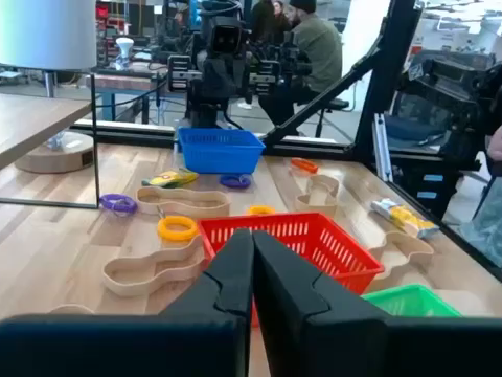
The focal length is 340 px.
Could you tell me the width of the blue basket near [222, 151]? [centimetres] 8.5 cm or so.
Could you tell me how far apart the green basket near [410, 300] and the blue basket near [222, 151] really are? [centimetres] Roughly 38.1 cm in a straight line.
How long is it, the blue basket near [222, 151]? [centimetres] It's about 13.7 cm long.
